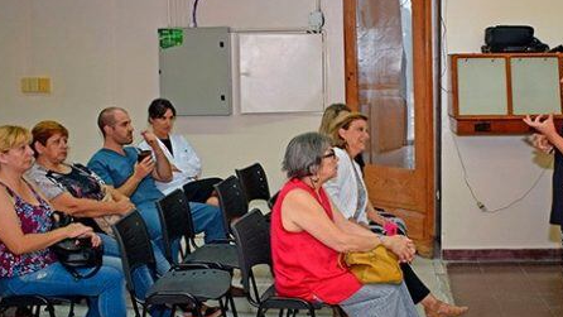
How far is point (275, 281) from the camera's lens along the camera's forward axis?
11.7ft

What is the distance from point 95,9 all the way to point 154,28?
553mm

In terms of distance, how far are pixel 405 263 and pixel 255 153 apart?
10.8 ft

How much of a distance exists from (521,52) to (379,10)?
4.57ft

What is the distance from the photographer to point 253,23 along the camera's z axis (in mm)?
6854

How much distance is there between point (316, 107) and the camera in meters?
6.82

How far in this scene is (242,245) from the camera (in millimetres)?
3546

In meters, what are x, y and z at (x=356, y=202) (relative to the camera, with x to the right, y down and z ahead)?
(0.40, 0.24, 4.19)

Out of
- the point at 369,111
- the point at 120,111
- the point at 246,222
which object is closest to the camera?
the point at 246,222

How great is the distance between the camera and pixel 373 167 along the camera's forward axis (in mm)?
6412

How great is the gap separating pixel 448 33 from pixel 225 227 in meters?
2.33

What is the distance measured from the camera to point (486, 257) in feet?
19.4

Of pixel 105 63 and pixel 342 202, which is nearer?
pixel 342 202

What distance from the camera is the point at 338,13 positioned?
6730 mm

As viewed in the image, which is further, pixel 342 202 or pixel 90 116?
pixel 90 116

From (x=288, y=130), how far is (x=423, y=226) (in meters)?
1.59

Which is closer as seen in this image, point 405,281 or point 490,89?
point 405,281

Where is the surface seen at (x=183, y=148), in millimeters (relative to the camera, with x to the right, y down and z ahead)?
(-680, -69, 5570)

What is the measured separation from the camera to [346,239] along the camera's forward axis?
3.33 m

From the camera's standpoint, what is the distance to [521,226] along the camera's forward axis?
19.2 feet

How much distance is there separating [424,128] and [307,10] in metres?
1.57

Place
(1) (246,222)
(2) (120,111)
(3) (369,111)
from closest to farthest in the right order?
(1) (246,222) → (2) (120,111) → (3) (369,111)

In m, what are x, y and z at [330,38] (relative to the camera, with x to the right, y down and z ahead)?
(0.42, -1.03, 6.75)
